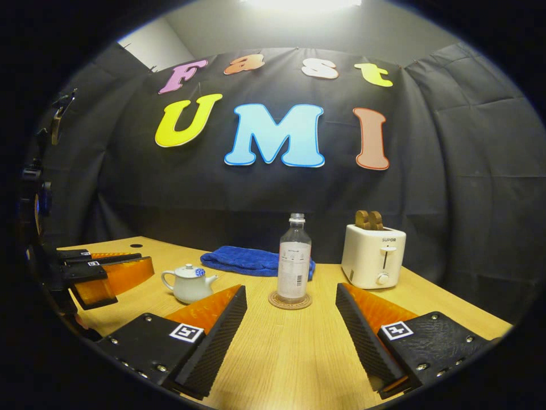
please estimate depth for the white toaster seen at column 373, row 256
A: 22.3 centimeters
B: 10.0 centimeters
C: 33.2 centimeters
D: 14.9 centimeters
Answer: C
Which is the far one, the coaster seen at column 290, row 301 or the teapot seen at column 189, row 283?
A: the coaster
B: the teapot
Answer: A
Looking at this photo, is the spot at pixel column 274, row 209 farther from the camera than the bottle seen at column 294, row 262?
A: No
B: Yes
Answer: B
please estimate depth for the spot at pixel column 193, row 276
A: 44.1 centimeters
B: 26.8 centimeters
Answer: B
Which one is closer up, the folded blue towel seen at column 245, row 259 or the spot at pixel column 226, row 155?
A: the folded blue towel seen at column 245, row 259
B: the spot at pixel column 226, row 155
Answer: A
